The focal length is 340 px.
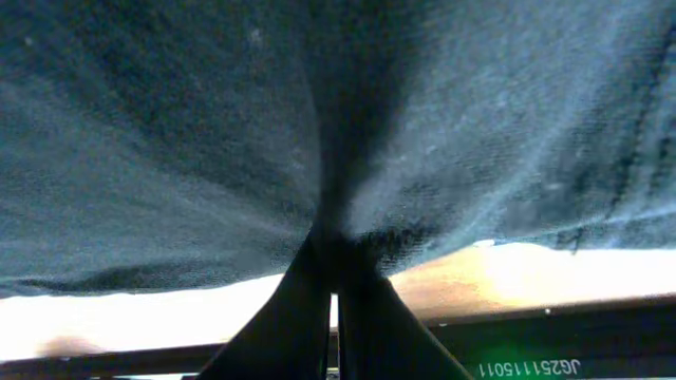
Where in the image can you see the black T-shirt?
[158, 126]

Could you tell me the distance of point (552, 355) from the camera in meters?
0.144

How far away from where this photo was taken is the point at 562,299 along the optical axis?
0.129 metres

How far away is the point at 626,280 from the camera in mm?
114

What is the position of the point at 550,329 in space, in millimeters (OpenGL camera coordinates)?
(92, -60, -145)

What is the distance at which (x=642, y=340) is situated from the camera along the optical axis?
136mm

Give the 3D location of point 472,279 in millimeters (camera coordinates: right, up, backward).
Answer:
(47, -31, -116)

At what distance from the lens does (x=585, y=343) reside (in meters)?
0.141

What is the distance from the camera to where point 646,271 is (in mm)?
109

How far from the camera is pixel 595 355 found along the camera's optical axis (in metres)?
0.140

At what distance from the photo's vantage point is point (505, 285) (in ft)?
0.392

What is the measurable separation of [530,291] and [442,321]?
4.1 cm
